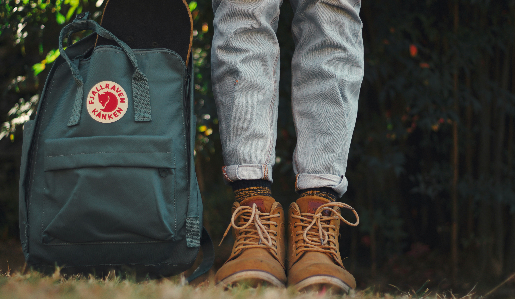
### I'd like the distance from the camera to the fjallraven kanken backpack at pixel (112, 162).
Roughly 73.9 cm.

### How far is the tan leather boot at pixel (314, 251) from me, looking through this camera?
It's roughly 75.3 cm from the lens.

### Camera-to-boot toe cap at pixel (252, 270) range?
About 68.9 cm from the camera.

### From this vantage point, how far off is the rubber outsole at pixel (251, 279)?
The rubber outsole at pixel (251, 279) sits about 68.3 cm away.

